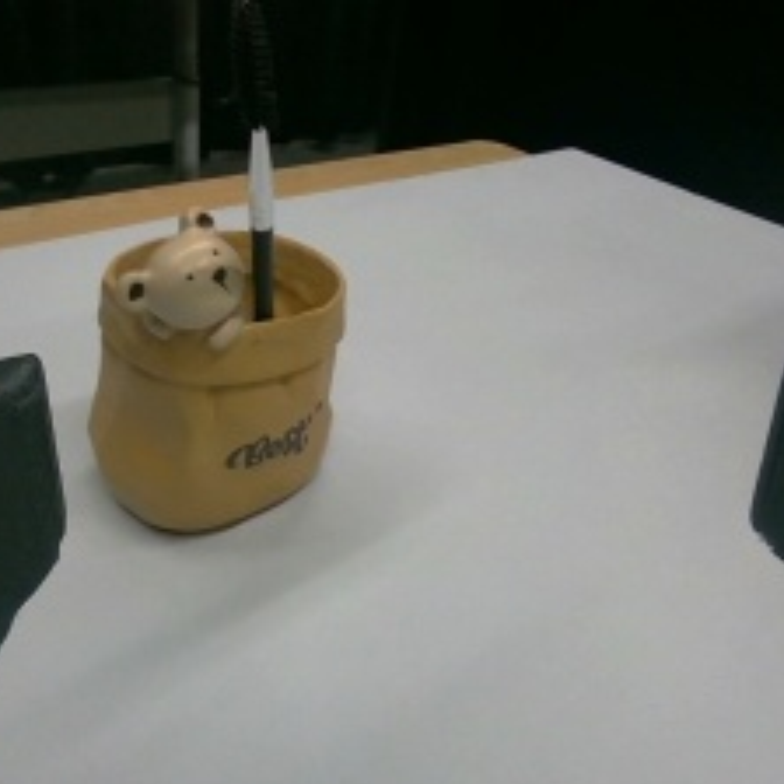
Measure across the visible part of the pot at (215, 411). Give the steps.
Physical size ≈ 7.1 cm
Opposite edges: (104, 372), (327, 394)
Size in pixels = √((327 − 104)² + (394 − 372)²) = 224 px
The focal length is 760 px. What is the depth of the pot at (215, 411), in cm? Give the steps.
Distance from the camera = focal length × physical size ÷ size in pixels = 760 × 7.1 ÷ 224 = 24.1 cm
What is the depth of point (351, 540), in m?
0.262
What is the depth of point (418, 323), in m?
0.399
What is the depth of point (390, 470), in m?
0.297
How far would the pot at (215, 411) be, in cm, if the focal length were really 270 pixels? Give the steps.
Distance from the camera = focal length × physical size ÷ size in pixels = 270 × 7.1 ÷ 224 = 8.6 cm
